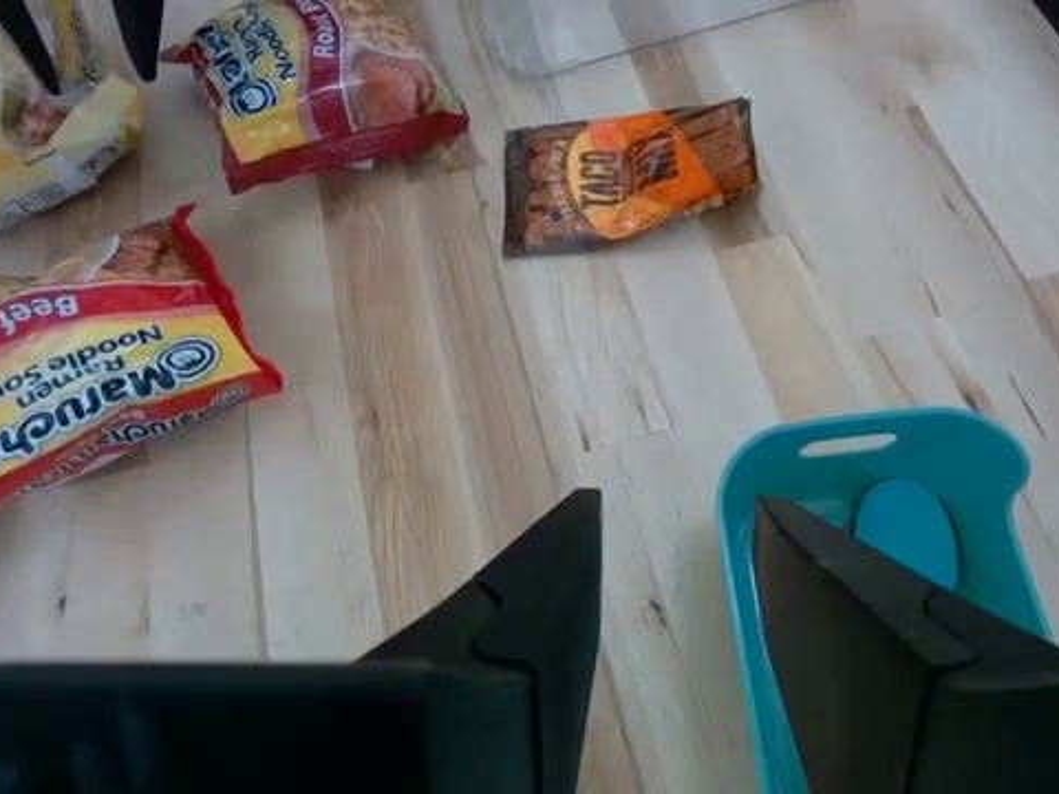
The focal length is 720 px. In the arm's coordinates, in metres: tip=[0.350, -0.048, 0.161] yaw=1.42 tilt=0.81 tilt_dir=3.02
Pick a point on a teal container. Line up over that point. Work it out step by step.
Teal container: pixel (817, 462)
Going straight down, the gripper lands at: (655, 654)
Gap right in the picture ≈ 0.058 m
Gap up in the picture ≈ 0.062 m
Picture right, in the arm's axes = (cos(yaw), sin(yaw)) = (cos(1.42), sin(1.42)) = (0.150, 0.989)
Picture up, in the arm's axes = (-sin(yaw), cos(yaw)) = (-0.989, 0.150)
Move = gap right × picture right + gap up × picture up = 0.058 × (0.150, 0.989) + 0.062 × (-0.989, 0.150) = (-0.053, 0.067) m
Goal = tip + move = (0.350, -0.048) + (-0.053, 0.067) = (0.297, 0.019) m
Distance to move = √((-0.053)² + 0.067²) = 0.085 m
Already lined up (within 0.02 m)? 0.085 ≥ 0.02, so no
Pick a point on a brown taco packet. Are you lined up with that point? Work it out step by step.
Brown taco packet: pixel (610, 175)
Going straight down, the gripper lands at: (655, 654)
Gap right in the picture ≈ -0.018 m
Gap up in the picture ≈ 0.221 m
Picture right, in the arm's axes = (cos(yaw), sin(yaw)) = (cos(1.42), sin(1.42)) = (0.150, 0.989)
Picture up, in the arm's axes = (-sin(yaw), cos(yaw)) = (-0.989, 0.150)
Move = gap right × picture right + gap up × picture up = -0.018 × (0.150, 0.989) + 0.221 × (-0.989, 0.150) = (-0.221, 0.015) m
Goal = tip + move = (0.350, -0.048) + (-0.221, 0.015) = (0.129, -0.033) m
Distance to move = √((-0.221)² + 0.015²) = 0.222 m
Lined up (within 0.02 m)? 0.222 ≥ 0.02, so no
